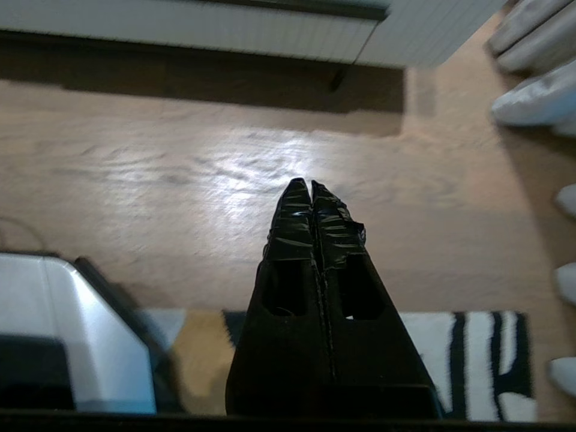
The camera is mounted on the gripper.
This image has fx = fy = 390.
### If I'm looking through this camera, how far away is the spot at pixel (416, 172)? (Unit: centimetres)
78.3

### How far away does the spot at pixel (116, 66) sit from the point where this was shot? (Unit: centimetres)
73.9

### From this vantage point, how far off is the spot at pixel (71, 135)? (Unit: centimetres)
70.9

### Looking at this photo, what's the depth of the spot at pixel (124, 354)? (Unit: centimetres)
45.4

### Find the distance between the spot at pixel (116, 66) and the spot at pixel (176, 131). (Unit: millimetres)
177

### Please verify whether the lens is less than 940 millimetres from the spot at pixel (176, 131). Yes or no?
Yes

